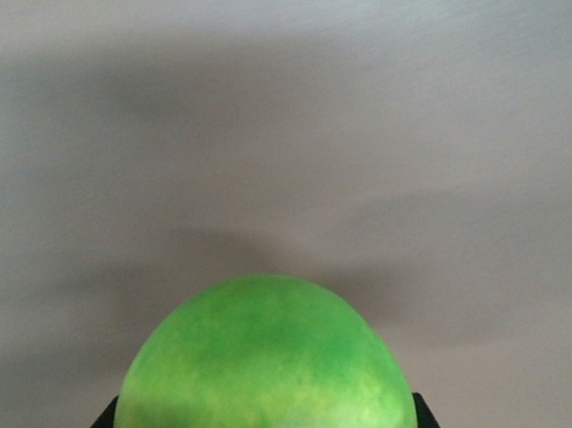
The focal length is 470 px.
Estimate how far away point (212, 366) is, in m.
0.109
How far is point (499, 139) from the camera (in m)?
0.192
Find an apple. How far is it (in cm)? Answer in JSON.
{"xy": [266, 405], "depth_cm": 10.4}
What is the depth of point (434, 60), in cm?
18.0
